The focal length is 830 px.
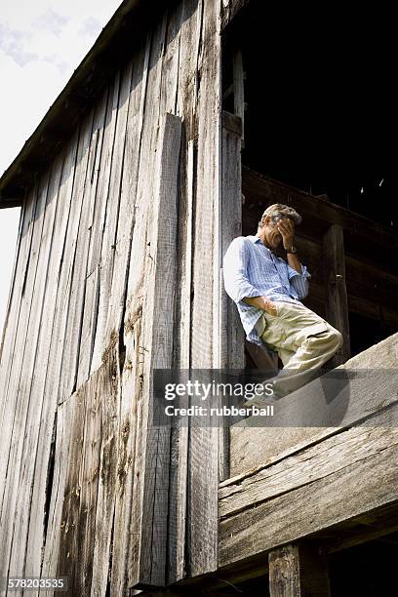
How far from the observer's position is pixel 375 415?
3.68m

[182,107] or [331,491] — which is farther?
[182,107]

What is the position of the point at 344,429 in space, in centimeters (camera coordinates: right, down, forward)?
(67, 60, 383)

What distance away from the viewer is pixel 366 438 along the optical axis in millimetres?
3682

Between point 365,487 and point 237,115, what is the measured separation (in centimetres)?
324

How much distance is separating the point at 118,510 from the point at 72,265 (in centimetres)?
299

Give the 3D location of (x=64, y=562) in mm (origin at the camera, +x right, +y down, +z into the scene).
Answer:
(-901, 1773, 5609)

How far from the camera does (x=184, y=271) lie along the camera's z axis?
5.51 m

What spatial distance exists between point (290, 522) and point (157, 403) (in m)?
1.33

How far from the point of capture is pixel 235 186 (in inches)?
221

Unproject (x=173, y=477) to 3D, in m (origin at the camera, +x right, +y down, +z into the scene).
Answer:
(-0.15, 1.03, 4.81)

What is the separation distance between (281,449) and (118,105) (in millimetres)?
4473

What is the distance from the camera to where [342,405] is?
3896mm

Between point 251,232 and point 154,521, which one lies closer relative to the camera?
point 154,521

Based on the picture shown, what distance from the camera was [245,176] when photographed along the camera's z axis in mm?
7289

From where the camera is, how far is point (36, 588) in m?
5.94

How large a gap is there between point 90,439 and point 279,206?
2068 mm

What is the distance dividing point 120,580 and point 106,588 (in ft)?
0.63

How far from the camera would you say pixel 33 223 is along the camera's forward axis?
9.12 metres

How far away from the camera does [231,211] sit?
551 centimetres

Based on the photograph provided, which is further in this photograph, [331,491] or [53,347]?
[53,347]

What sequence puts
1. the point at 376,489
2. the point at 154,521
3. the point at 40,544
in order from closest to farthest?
the point at 376,489, the point at 154,521, the point at 40,544

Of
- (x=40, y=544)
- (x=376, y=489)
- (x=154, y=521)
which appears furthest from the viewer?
(x=40, y=544)
